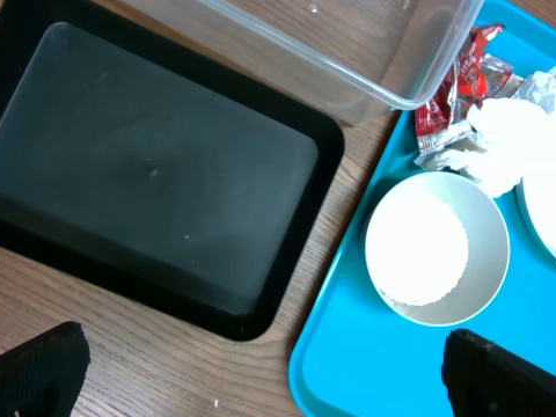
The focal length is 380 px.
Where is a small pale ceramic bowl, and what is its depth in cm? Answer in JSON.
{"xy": [444, 185], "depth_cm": 31.2}
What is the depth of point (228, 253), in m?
0.317
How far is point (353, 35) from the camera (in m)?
0.341
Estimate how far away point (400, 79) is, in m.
0.297
